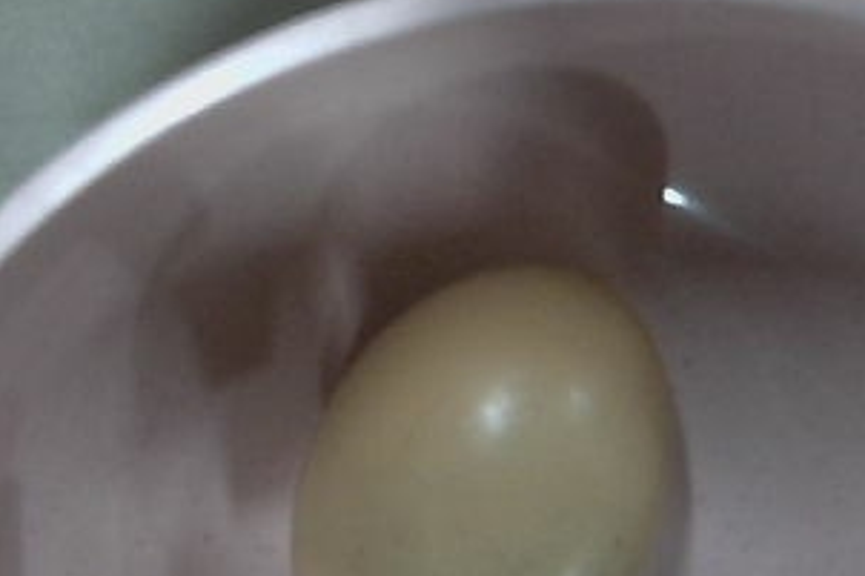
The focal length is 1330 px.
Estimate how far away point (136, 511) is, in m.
0.165
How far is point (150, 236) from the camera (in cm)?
14.4
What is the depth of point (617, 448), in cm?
15.1
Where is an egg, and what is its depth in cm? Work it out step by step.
Pixel: (494, 482)
Edge pixels: (325, 410), (640, 567)
Apparent size = √((640 - 325)² + (567 - 410)²) = 352 px
Real size ≈ 4.1 cm
Depth = focal length × real size / apparent size = 1330 × 4.1 / 352 = 15.5 cm
